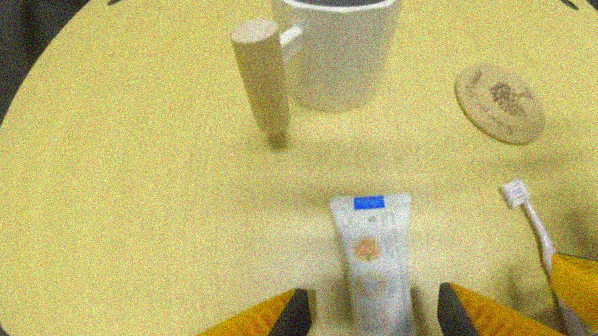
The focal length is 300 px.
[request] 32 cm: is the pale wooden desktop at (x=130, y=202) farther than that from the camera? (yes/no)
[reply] no
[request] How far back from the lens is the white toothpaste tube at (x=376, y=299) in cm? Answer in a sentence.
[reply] In this image, the depth of the white toothpaste tube at (x=376, y=299) is roughly 14.5 cm.
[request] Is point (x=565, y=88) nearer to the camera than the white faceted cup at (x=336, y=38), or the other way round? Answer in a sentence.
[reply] Of the white faceted cup at (x=336, y=38) and point (x=565, y=88), the camera is closer to the white faceted cup at (x=336, y=38).
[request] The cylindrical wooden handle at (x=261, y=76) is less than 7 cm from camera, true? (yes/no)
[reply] no
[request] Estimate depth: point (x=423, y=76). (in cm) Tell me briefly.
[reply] From the lens, point (x=423, y=76) is about 22.9 cm away.
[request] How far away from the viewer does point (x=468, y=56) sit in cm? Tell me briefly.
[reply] The distance between the lens and point (x=468, y=56) is 23.7 cm.
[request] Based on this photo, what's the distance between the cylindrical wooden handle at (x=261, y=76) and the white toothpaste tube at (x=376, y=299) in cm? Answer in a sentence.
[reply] The cylindrical wooden handle at (x=261, y=76) and the white toothpaste tube at (x=376, y=299) are 14.8 cm apart.
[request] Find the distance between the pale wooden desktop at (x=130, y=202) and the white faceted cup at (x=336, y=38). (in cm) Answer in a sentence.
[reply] Between the pale wooden desktop at (x=130, y=202) and the white faceted cup at (x=336, y=38), the distance is 19.6 cm.
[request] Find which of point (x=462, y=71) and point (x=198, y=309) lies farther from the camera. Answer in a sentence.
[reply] Comparing how far point (x=462, y=71) and point (x=198, y=309) are from the camera, the farther is point (x=462, y=71).
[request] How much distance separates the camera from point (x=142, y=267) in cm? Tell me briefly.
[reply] The camera sees point (x=142, y=267) at a depth of 17.7 cm.
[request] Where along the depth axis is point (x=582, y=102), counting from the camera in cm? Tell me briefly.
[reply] The depth at point (x=582, y=102) is 20.0 cm.
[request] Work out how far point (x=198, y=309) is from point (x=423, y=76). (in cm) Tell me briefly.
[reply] The 3D distance between point (x=198, y=309) and point (x=423, y=76) comes to 27.3 cm.
